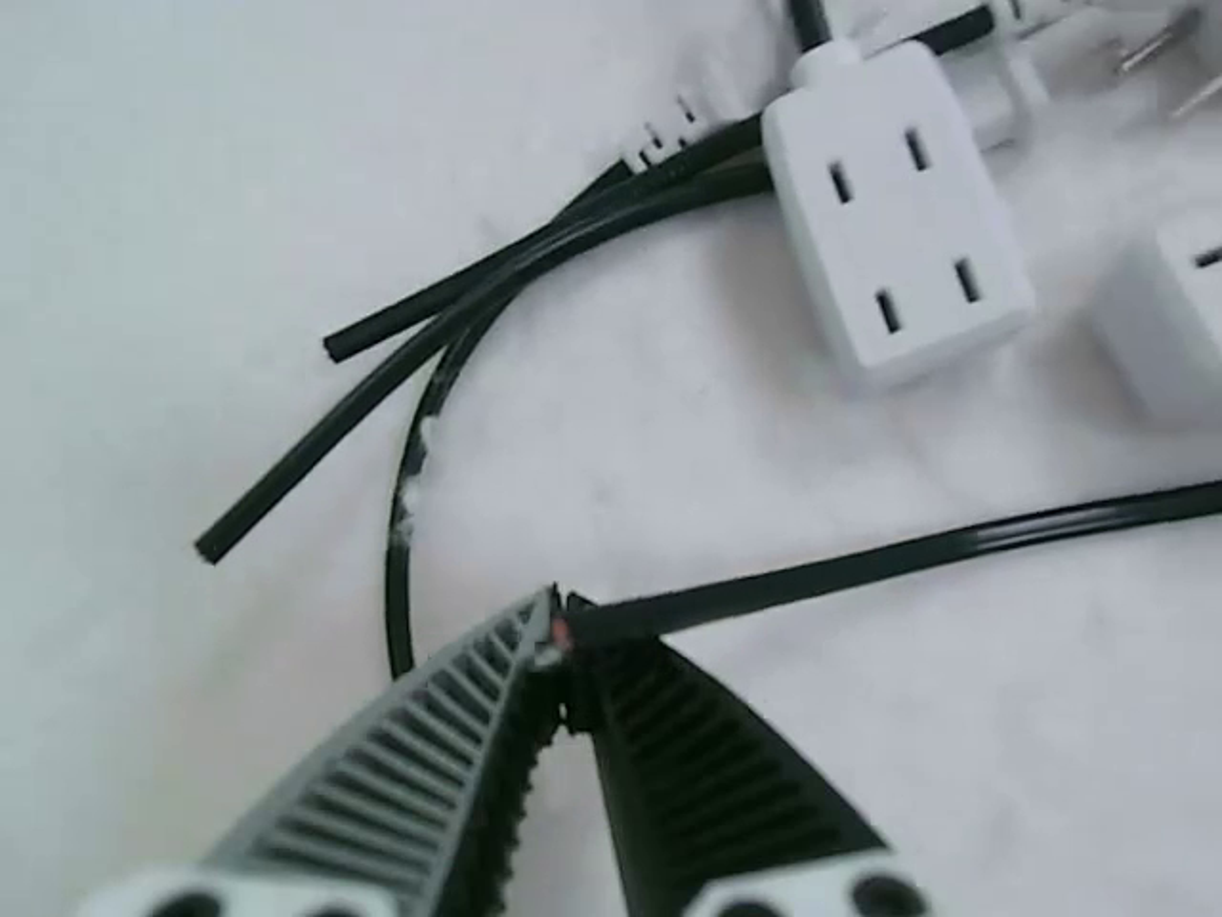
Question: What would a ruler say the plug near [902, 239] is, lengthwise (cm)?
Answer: 5.8cm

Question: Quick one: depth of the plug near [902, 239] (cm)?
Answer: 13.6cm

